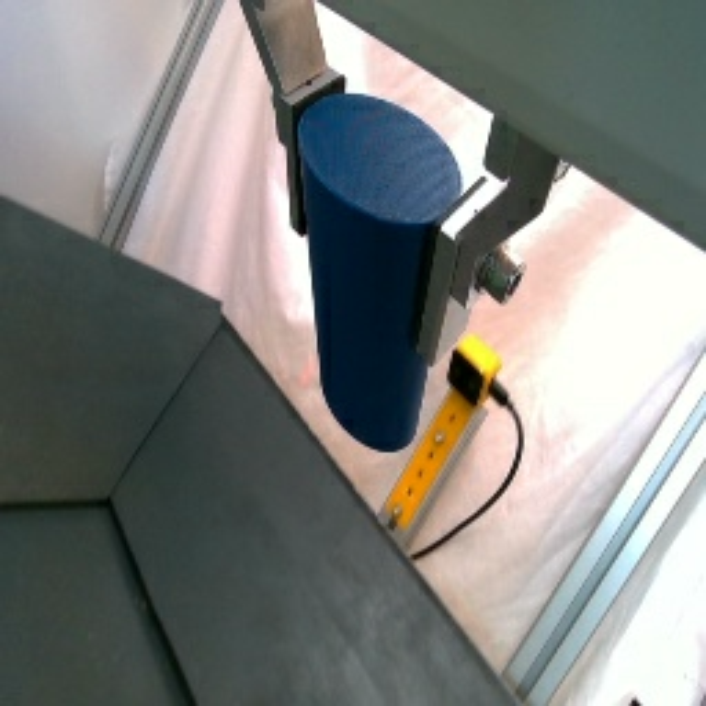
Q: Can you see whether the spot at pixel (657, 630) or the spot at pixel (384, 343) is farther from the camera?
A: spot at pixel (657, 630)
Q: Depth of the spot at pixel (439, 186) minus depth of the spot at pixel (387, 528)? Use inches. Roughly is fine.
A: -15
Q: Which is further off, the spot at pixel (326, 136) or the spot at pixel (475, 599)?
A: spot at pixel (475, 599)
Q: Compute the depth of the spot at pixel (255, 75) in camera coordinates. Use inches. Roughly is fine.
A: 31
